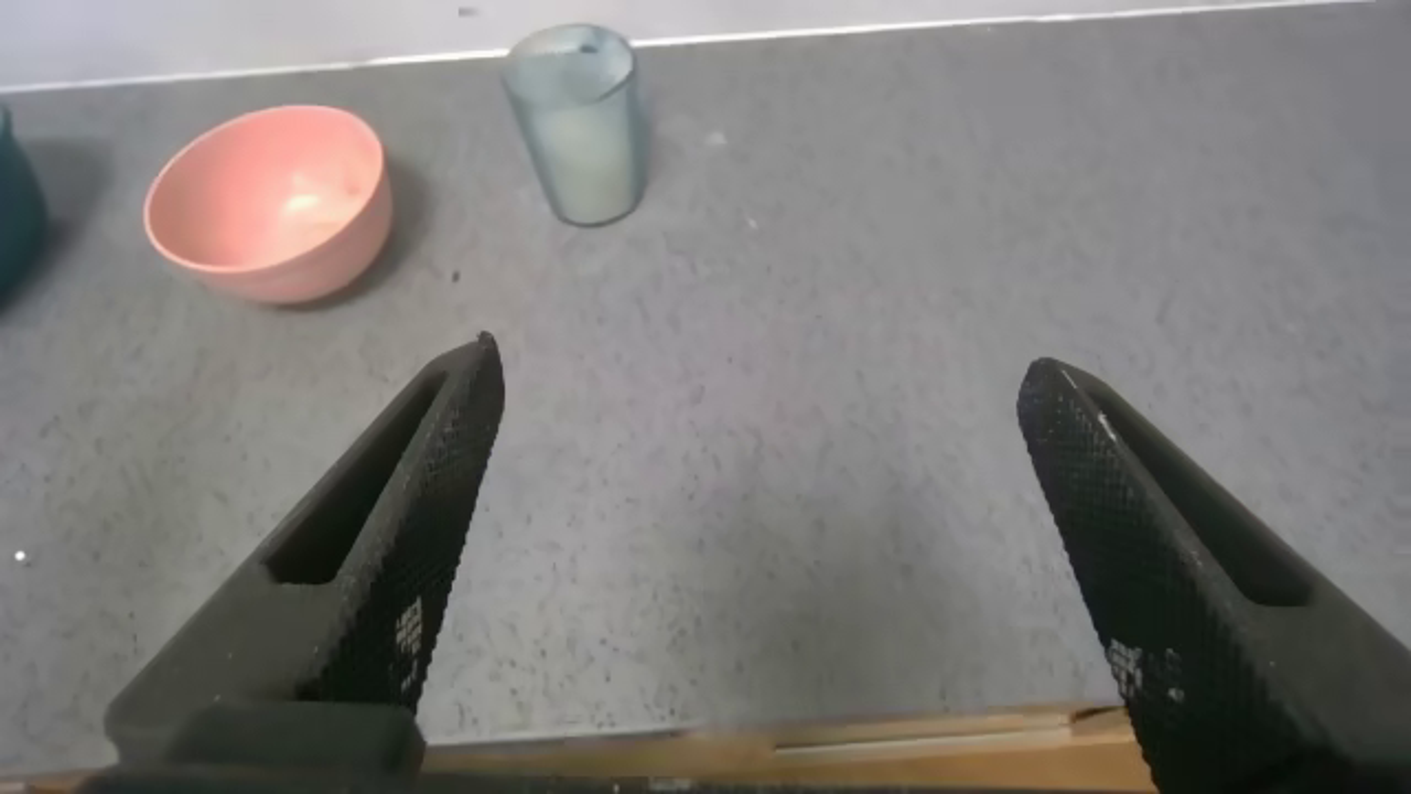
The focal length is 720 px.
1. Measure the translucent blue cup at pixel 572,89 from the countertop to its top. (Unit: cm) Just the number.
10.7
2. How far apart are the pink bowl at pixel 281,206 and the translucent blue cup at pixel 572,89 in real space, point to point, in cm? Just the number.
22.9
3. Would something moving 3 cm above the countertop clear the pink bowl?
No.
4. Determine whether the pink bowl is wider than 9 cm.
Yes.
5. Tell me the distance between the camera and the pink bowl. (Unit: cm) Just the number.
50.6
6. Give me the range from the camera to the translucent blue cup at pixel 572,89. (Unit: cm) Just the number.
46.2
